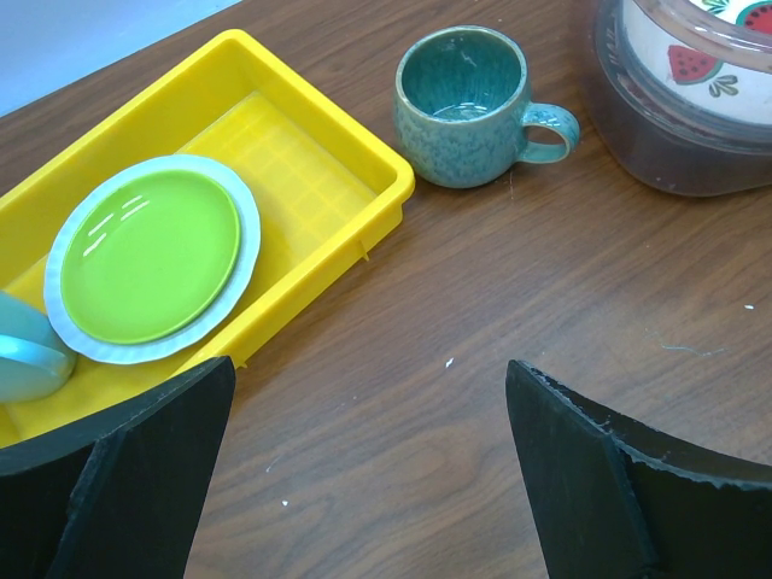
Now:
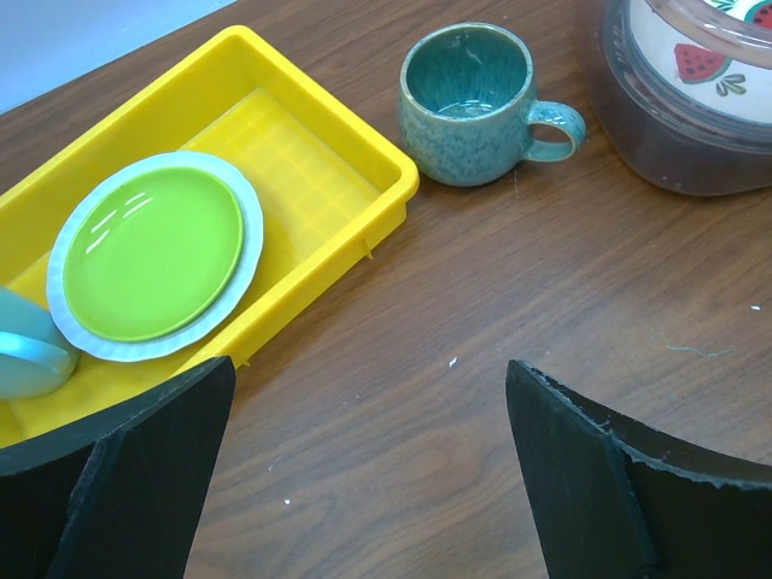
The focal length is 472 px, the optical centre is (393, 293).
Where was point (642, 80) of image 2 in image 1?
[636, 81]
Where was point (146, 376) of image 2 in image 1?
[144, 378]
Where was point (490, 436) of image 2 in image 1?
[487, 436]
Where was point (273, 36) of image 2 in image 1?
[269, 40]
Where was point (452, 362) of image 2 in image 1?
[449, 363]
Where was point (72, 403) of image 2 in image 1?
[70, 406]
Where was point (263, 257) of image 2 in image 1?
[260, 259]
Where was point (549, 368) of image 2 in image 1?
[547, 368]
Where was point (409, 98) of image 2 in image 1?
[404, 100]
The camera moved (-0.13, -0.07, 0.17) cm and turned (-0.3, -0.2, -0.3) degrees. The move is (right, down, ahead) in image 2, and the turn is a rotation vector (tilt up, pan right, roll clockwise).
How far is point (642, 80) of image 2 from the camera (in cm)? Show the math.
In image 1: (636, 81)
Lens distortion: small
Without the rotation = (636, 81) rotated by (0.3, 0.2, 0.3) degrees = (640, 79)
Disparity in x = 640 − 642 = -2 px, too small to triangulate
Depth by eye ≈ 32.3 cm
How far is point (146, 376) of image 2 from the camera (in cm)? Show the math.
In image 1: (144, 378)
Lens distortion: small
Without the rotation = (144, 378) rotated by (0.3, 0.2, 0.3) degrees = (146, 374)
Disparity in y = 374 − 376 = -2 px, too small to triangulate
Depth by eye ≈ 36.3 cm
